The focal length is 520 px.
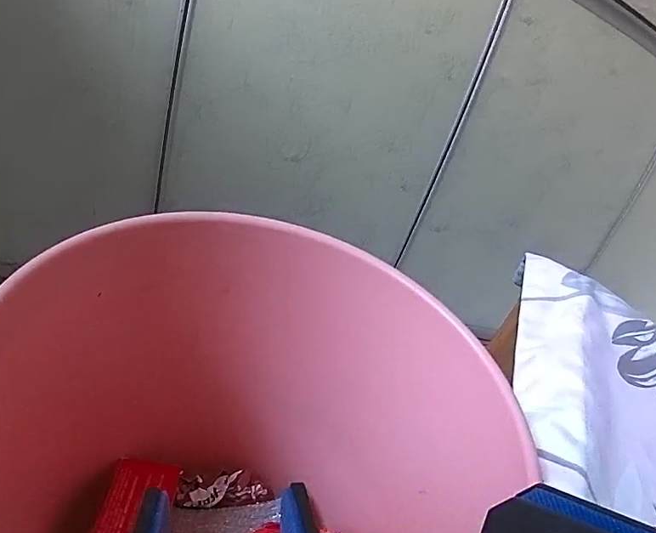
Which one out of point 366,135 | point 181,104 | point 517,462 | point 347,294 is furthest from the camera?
point 366,135

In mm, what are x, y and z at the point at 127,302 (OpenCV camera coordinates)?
(-95, 15, 237)

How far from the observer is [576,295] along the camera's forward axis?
0.312 m

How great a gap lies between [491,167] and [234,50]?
1.370ft

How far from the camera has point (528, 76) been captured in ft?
2.292

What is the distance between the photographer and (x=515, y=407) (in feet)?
0.680

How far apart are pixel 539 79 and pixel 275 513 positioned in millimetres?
691

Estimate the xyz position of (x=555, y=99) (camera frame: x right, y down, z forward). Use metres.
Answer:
(0.353, -0.265, 0.727)

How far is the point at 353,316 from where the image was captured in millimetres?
266

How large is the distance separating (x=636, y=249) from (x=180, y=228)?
99.3 cm

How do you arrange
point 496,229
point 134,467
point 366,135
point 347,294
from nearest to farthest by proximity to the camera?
point 347,294 < point 134,467 < point 366,135 < point 496,229

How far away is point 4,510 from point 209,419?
0.571 ft

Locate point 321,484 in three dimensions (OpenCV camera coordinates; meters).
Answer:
(-0.001, 0.138, 0.314)

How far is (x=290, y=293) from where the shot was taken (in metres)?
0.268

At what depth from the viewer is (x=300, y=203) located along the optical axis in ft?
2.564

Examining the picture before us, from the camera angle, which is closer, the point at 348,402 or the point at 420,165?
the point at 348,402

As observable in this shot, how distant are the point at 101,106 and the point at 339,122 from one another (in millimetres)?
319

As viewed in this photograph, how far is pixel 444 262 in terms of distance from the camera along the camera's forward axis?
35.34 inches

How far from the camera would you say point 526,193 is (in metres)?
0.828

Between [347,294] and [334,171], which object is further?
[334,171]

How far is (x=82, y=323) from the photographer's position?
0.706 ft

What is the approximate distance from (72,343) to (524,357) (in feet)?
0.758

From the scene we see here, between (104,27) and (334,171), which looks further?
(334,171)
